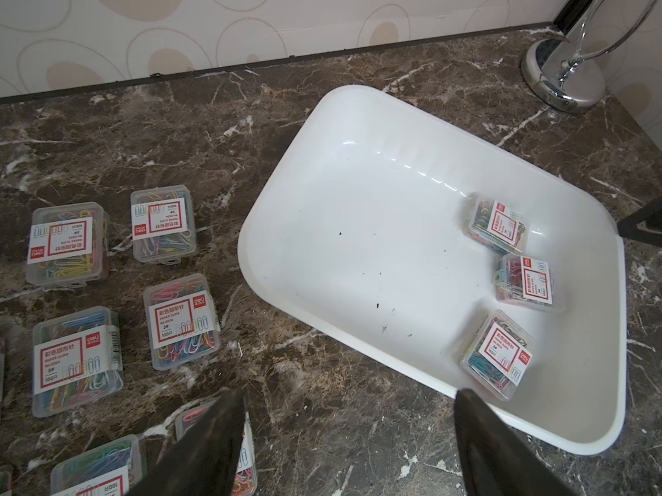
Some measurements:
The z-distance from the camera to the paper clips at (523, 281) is 29 cm.
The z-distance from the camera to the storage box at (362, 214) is 33 cm.
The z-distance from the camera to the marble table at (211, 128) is 35 cm.
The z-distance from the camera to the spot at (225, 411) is 8 cm.
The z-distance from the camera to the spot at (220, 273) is 29 cm.
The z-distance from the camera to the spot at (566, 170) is 40 cm.
